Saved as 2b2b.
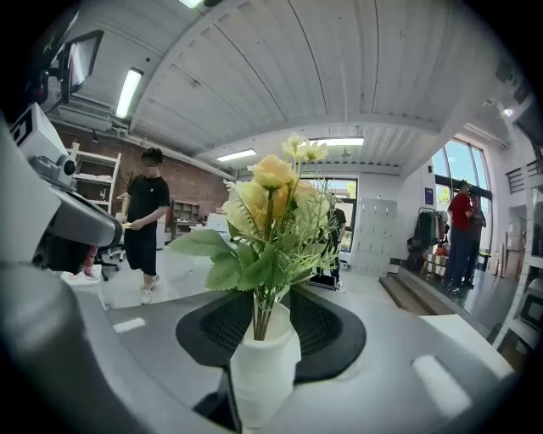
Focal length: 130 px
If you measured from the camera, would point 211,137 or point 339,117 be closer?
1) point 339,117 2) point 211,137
1)
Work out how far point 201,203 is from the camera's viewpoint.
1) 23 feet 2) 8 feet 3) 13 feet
3)
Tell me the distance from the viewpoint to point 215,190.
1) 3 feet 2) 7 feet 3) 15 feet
3)
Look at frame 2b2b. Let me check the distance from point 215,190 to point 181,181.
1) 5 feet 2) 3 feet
1)
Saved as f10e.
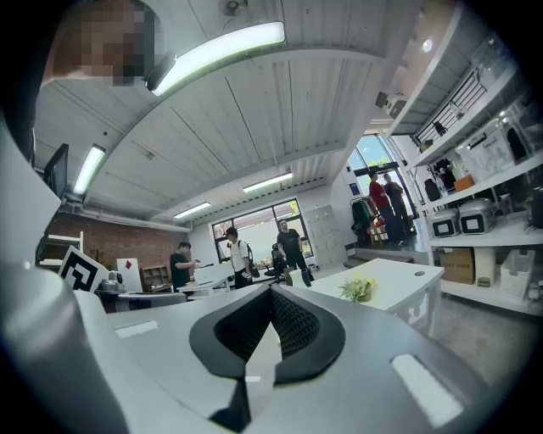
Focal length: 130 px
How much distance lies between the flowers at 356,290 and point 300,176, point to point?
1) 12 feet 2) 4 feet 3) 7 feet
1)
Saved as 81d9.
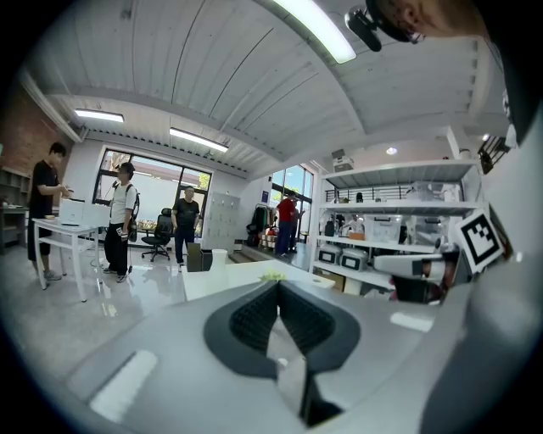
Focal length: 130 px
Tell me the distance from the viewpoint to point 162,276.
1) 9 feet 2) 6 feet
2)
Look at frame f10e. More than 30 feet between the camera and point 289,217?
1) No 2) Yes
1)
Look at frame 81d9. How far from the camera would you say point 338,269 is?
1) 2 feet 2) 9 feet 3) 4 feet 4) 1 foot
3)
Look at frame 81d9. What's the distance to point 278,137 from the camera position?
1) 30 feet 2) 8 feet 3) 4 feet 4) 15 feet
2)
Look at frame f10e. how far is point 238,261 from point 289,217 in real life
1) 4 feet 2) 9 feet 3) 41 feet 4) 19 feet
2)
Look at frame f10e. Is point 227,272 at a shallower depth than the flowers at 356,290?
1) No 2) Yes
1)
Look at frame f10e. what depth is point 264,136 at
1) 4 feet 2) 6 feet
2)
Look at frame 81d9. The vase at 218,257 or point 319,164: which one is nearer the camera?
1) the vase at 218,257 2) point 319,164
1)
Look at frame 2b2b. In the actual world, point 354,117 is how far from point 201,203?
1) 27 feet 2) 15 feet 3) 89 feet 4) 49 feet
2)
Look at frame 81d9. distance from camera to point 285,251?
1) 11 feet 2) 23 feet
1)
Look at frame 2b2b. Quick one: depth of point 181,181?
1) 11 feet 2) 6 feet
1)
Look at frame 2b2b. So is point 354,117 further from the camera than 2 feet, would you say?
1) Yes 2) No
1)
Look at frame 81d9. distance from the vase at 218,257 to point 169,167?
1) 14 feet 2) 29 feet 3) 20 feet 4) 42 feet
1)
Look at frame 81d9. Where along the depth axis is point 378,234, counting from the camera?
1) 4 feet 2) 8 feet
1)
